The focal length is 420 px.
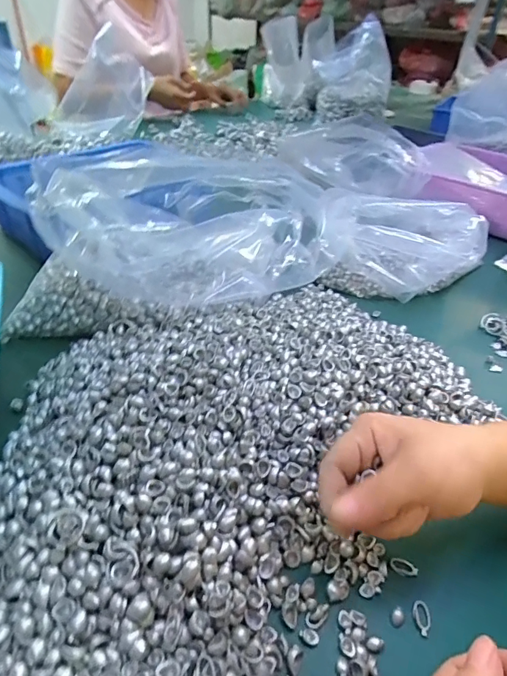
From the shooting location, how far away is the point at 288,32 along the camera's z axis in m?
1.229

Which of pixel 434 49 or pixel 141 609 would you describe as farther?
pixel 434 49

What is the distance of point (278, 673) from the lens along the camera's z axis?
23.3 cm

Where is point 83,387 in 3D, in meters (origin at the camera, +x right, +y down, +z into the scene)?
(-0.140, 0.041, 0.348)

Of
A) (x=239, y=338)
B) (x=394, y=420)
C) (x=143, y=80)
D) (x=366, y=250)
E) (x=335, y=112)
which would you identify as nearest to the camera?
(x=394, y=420)

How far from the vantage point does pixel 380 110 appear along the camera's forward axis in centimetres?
114.9

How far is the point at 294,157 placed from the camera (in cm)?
67.9

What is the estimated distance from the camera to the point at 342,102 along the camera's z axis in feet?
3.691

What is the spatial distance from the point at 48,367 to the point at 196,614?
0.264 m

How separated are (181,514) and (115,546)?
0.137ft

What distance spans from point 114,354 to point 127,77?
0.919 m

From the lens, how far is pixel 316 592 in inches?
10.56

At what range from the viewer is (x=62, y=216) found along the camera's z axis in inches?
15.79

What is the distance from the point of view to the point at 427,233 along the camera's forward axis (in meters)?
0.601

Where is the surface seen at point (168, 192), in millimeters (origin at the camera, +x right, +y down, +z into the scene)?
(-120, -206, 598)

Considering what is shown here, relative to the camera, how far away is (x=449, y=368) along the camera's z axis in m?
0.425

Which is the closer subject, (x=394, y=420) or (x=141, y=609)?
(x=141, y=609)

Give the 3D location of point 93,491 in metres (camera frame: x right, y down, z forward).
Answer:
(-0.104, 0.100, 0.276)

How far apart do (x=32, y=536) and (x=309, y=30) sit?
1.509 metres

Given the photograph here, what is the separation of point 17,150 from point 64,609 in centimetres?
77.8

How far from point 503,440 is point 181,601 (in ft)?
0.694

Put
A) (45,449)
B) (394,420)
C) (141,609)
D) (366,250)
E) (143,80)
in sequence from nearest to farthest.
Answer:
(141,609) < (394,420) < (45,449) < (366,250) < (143,80)
